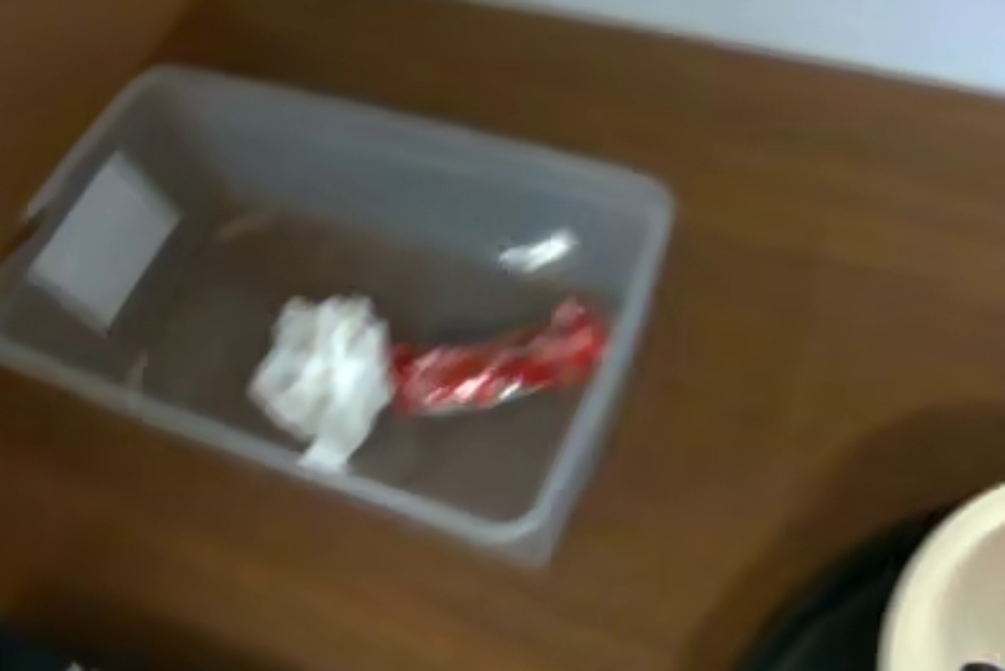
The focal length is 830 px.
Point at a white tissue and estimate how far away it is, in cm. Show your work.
Position in the image: (322, 389)
Endpoints: (301, 435), (359, 299)
Apparent size = sqrt((359 - 301)^2 + (435 - 299)^2) = 148 px
Actual size: about 8.2 cm
Depth = focal length * actual size / apparent size = 830 * 8.2 / 148 = 46.0 cm
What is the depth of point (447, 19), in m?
0.595
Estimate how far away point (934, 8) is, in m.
0.476
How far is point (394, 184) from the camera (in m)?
0.465
